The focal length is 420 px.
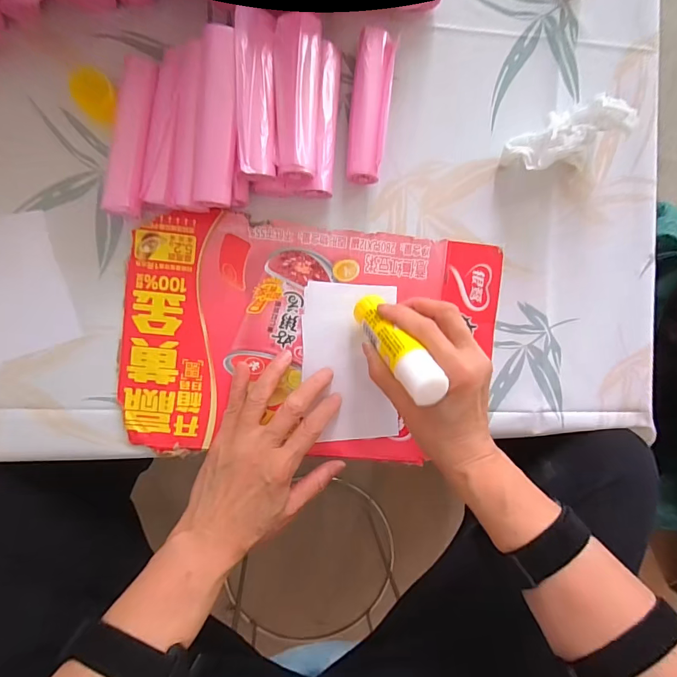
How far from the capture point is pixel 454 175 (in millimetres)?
377

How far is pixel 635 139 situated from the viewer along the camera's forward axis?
0.386 m

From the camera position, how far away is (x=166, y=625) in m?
0.264

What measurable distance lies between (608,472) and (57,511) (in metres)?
0.532

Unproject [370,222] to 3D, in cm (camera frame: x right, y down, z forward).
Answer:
(2.8, -10.3, 37.0)

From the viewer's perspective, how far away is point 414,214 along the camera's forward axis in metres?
0.374

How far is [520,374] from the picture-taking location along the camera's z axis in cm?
39.0

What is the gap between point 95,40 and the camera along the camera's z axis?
333 millimetres

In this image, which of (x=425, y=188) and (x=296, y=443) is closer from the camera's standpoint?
(x=296, y=443)

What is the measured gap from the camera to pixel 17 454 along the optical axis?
34.1 centimetres

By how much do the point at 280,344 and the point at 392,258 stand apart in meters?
0.125

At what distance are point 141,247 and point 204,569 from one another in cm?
25.3

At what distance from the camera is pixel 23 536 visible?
382 mm

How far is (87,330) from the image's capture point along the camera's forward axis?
34.7 cm

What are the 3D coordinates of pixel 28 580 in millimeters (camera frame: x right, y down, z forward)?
(-284, 222, 382)

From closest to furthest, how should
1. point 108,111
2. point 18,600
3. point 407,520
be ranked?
point 108,111 < point 18,600 < point 407,520

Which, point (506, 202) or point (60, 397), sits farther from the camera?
point (506, 202)

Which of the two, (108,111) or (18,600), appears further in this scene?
(18,600)

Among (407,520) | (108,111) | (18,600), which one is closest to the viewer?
(108,111)

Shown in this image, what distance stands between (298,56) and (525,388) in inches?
13.39

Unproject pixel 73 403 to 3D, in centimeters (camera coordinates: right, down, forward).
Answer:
(-22.1, 5.4, 34.6)

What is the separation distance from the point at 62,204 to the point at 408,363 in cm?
30.6

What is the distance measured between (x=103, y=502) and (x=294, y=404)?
0.975 feet
